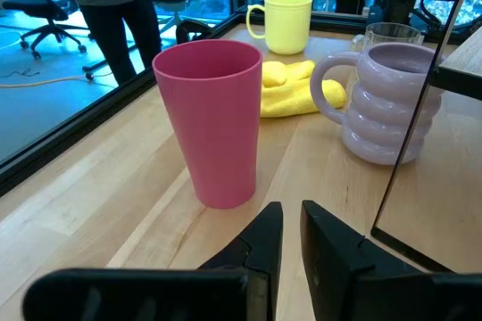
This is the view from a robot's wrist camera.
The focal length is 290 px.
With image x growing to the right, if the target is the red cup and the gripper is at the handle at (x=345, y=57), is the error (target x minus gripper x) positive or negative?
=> negative
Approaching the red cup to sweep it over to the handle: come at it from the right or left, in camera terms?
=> left
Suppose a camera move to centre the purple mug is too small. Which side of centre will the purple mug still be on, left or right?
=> right
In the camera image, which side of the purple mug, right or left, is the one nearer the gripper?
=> left
